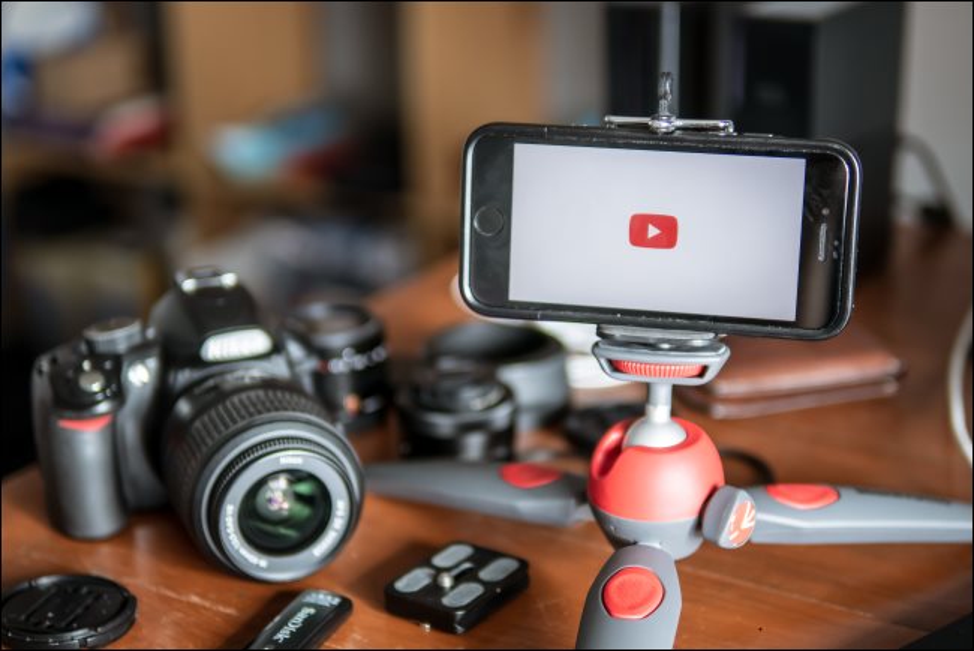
**Determine the physical width of the camera lens located at <261, 476>. I need it in cm. Roughly is fine. Write numbers in words.**
Seven centimetres.

**Determine the physical width of the dslr camera. I need it in cm. Roughly is fine. Write numbers in words.**
Fourteen centimetres.

**Determine the physical width of the smartphone. I need it in cm. Roughly is fine. Write numbers in words.**
Seven centimetres.

